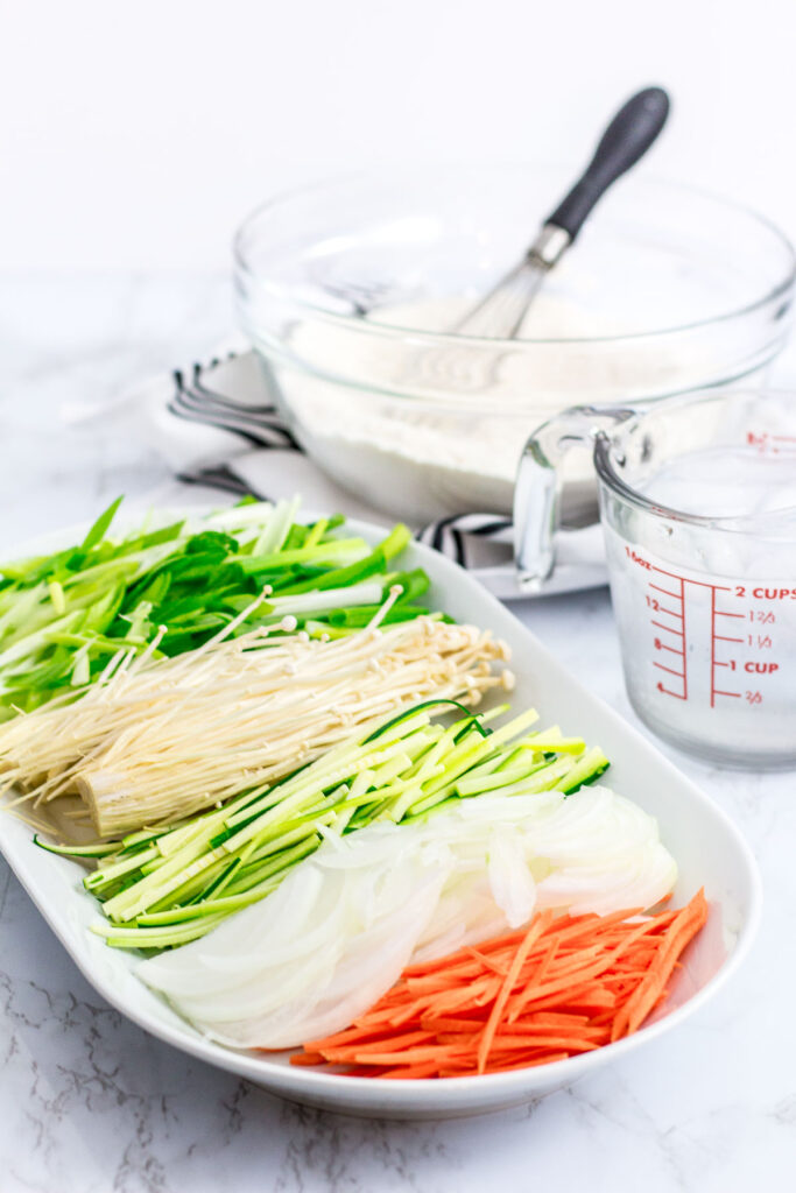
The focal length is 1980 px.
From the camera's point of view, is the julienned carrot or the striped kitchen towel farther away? The striped kitchen towel.
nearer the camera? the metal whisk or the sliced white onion The sliced white onion.
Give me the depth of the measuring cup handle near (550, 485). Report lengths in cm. 75.6 cm.
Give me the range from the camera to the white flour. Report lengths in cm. 81.5 cm.
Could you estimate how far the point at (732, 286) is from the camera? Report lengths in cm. 94.5 cm.
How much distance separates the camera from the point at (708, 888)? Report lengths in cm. 63.6 cm.
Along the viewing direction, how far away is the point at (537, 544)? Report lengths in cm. 77.0 cm.
